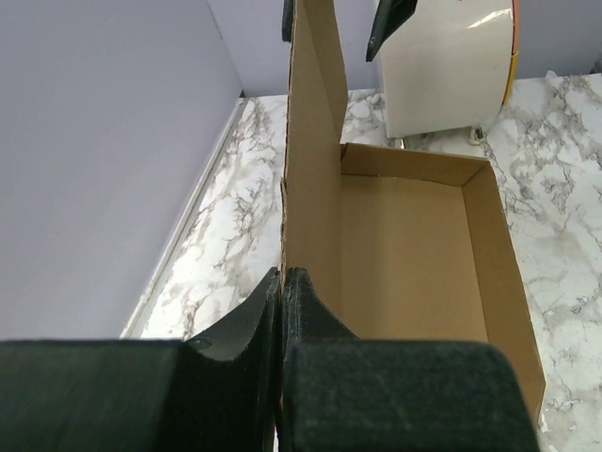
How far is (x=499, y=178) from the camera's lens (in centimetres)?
58.1

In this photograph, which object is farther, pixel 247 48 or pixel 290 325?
pixel 247 48

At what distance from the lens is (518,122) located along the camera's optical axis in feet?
2.108

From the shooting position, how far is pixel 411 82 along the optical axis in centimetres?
51.7

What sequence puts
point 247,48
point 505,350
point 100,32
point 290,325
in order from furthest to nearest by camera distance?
point 247,48, point 100,32, point 505,350, point 290,325

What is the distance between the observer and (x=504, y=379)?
32mm

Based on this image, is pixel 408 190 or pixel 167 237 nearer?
pixel 408 190

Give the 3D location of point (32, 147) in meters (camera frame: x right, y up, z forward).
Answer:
(-0.319, 0.098, 0.428)

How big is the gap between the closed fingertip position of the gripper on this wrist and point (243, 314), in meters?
0.055

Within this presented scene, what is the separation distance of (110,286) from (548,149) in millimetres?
722

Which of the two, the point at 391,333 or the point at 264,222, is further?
the point at 264,222

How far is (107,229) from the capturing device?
53.6 cm

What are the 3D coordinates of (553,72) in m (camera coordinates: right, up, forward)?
(0.485, 0.307, 0.710)

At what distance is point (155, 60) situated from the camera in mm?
617

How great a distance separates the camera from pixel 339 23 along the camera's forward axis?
29.17 inches

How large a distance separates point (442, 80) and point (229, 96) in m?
0.509

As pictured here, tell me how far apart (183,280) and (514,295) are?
46.6 centimetres

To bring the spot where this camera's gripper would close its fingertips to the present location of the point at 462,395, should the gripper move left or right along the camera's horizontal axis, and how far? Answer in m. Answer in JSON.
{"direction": "right", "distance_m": 0.020}

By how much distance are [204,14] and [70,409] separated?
871 millimetres

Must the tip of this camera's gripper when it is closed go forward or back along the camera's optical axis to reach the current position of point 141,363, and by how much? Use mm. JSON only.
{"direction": "back", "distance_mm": 117}

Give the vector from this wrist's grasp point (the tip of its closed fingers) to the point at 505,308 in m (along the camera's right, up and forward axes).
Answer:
(0.224, -0.065, 0.245)

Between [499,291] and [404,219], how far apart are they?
0.450 ft

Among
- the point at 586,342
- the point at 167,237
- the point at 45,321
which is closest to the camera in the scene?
the point at 586,342

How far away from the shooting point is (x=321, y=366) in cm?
3.2

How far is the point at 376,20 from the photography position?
0.273 meters

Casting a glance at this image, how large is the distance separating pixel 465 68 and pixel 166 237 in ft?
1.782

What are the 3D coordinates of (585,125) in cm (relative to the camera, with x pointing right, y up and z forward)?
(46.7, 17.5, 60.6)
